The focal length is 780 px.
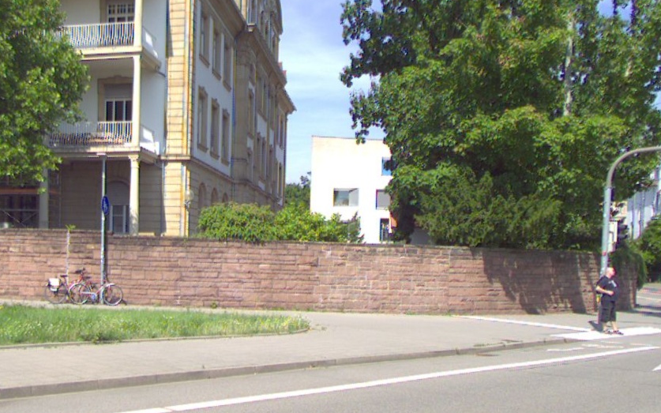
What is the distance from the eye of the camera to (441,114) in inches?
1232

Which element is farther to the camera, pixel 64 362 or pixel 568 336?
pixel 568 336

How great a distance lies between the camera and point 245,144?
4879 cm

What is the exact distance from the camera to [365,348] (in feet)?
49.5

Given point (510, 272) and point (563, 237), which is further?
point (563, 237)

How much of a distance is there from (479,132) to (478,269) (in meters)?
4.55

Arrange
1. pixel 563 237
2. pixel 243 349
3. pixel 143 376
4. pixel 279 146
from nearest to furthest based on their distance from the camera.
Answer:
pixel 143 376, pixel 243 349, pixel 563 237, pixel 279 146

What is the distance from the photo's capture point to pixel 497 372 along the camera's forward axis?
1327 cm

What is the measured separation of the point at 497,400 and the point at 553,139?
59.6 feet

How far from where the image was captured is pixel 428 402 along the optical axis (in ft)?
32.1

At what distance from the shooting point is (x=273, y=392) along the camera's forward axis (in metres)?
9.94

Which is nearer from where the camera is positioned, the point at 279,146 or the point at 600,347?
the point at 600,347

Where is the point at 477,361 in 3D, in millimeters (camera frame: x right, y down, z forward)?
(2624, 2729, 14980)

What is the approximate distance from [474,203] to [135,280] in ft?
39.3

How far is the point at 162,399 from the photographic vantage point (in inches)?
355

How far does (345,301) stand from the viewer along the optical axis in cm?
2634

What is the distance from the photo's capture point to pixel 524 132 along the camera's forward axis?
2805 centimetres

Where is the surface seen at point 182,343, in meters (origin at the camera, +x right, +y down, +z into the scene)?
(-2.63, 2.37, 13.78)

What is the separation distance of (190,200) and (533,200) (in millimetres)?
15457

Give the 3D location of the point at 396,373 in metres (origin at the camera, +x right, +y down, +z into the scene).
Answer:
(1.02, 2.53, 12.61)

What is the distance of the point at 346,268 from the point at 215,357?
14.1 meters

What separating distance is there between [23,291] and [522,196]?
56.9ft

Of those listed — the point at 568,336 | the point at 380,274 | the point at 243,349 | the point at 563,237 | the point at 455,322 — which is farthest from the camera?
the point at 563,237
